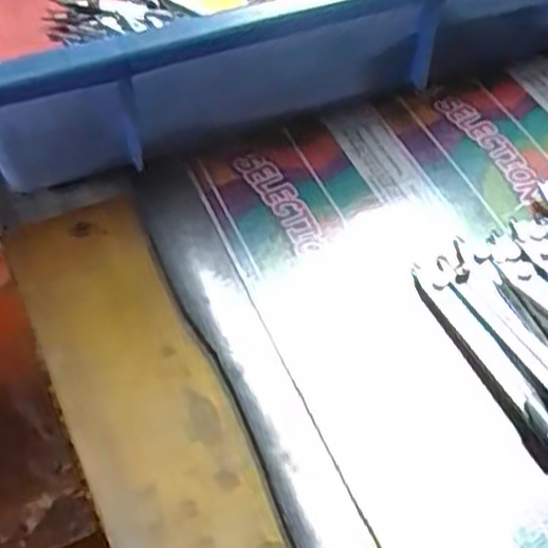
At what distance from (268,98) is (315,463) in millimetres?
167

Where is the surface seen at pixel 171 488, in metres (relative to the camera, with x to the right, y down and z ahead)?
(-0.034, 0.073, 0.279)

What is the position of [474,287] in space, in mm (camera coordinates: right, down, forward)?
(84, 6, 322)

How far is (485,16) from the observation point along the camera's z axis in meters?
0.372

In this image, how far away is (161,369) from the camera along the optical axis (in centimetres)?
30.6

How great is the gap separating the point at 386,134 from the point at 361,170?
0.094 feet

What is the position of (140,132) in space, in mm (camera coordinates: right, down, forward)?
(-58, -62, 341)

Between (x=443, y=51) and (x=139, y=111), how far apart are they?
0.504 ft

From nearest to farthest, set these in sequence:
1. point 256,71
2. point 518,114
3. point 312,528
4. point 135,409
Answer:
1. point 312,528
2. point 135,409
3. point 256,71
4. point 518,114

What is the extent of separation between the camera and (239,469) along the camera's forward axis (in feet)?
0.923

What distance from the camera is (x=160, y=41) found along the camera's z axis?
0.983 feet

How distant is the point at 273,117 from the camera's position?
36.7cm

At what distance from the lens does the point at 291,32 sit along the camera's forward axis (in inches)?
12.77

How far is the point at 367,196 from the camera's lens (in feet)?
1.182

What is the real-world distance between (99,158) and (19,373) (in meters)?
0.268

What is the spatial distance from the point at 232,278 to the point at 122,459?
8.5cm

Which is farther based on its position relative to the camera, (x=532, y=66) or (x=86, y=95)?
(x=532, y=66)

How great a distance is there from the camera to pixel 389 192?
1.191 ft

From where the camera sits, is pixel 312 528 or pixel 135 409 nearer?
pixel 312 528

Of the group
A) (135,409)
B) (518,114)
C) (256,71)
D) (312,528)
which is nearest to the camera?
(312,528)

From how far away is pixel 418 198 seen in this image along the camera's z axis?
0.361 meters

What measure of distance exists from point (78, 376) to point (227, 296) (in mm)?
64
